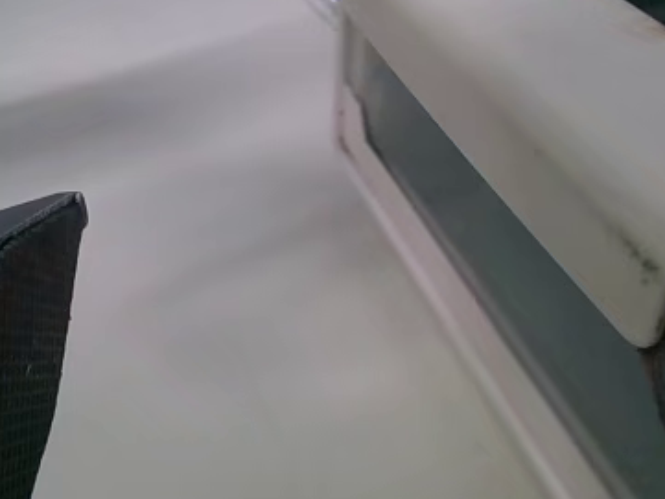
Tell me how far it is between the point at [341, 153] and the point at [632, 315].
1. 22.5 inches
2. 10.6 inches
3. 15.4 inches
2. 10.6 inches
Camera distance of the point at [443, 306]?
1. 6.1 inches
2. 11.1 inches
2. 11.1 inches
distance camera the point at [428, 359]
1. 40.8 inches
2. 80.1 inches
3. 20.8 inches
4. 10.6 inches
4. 10.6 inches
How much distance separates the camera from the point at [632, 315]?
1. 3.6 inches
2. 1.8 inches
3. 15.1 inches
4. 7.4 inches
1. 3.6 inches
